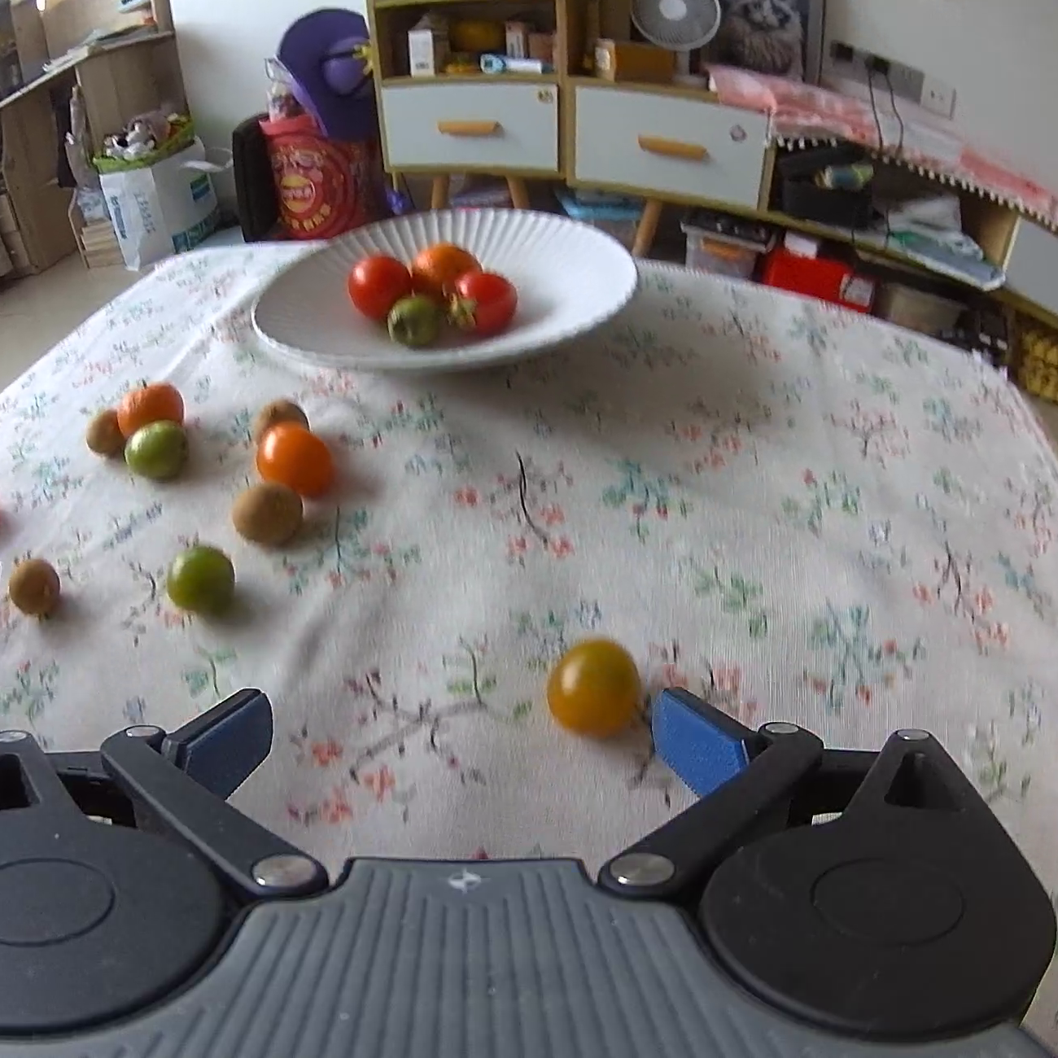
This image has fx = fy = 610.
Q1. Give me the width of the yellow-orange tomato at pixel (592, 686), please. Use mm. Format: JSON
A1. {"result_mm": 29}

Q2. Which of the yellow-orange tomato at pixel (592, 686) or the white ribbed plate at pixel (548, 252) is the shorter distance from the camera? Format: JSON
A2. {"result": "yellow-orange tomato"}

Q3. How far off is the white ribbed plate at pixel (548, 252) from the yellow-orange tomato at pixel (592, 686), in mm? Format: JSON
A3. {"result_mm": 283}

